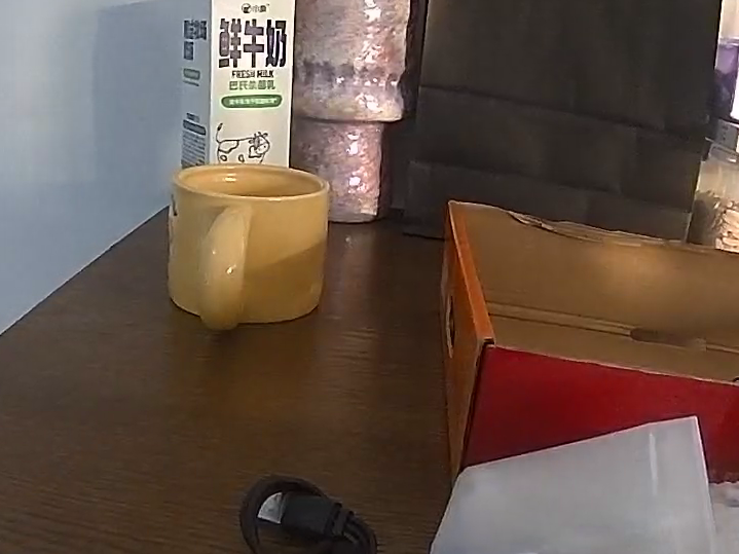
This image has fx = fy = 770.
[request] How wide do my fingers need to spread to hold the yellow ceramic mug in millimeters?
[reply] I'd put it at 90 mm.
